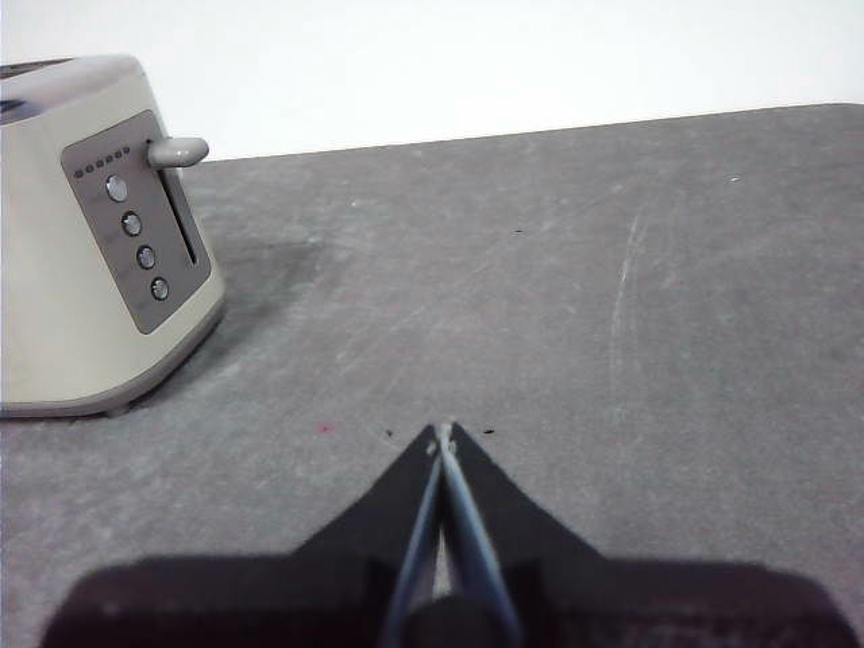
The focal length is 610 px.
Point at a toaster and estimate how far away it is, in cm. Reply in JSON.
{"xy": [112, 289], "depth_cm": 33.2}
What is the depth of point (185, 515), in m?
0.292
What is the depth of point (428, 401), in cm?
34.0
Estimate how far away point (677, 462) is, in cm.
27.8
